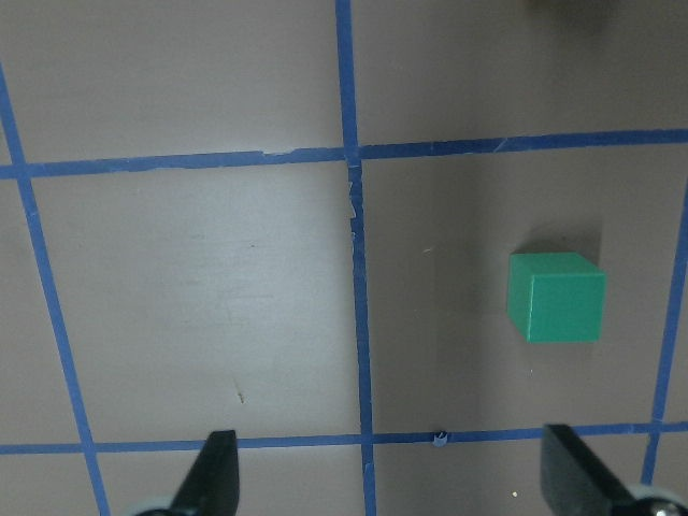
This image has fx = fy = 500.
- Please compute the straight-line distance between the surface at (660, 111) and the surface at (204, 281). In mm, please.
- 347 mm
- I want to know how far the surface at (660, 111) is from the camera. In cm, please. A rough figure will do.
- 34 cm
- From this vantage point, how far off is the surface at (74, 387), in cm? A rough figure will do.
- 41 cm
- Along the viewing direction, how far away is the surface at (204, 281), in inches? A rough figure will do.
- 15 in
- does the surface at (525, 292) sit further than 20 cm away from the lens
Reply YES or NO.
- YES
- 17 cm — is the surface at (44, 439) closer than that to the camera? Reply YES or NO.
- NO
